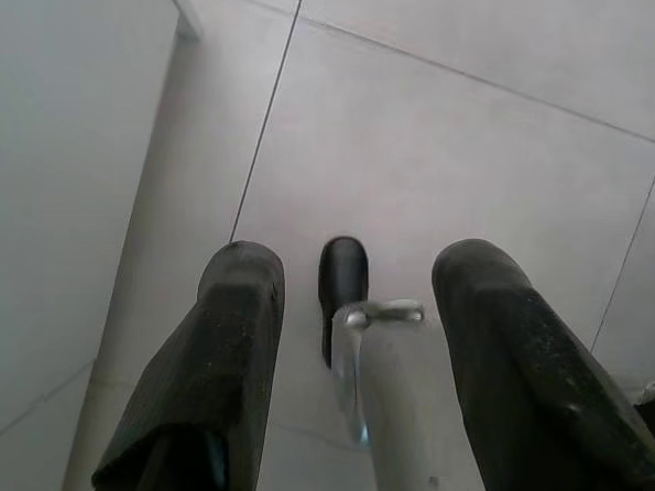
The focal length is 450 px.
Q1. camera to the surface at (x=577, y=284) distance pls
No need to be exact.
A1. I'd estimate 693 millimetres.

Q2. Straight-line distance, the surface at (x=613, y=231) to the surface at (x=509, y=131)? No need to be exact.
A2. 232 millimetres

Q3. Estimate the distance from the camera to the surface at (x=229, y=193). No need to be exact.
A3. It's 639 millimetres away.

Q4. From the camera, how far is the surface at (x=509, y=131)? No need to be exact.
A4. About 655 millimetres from the camera.

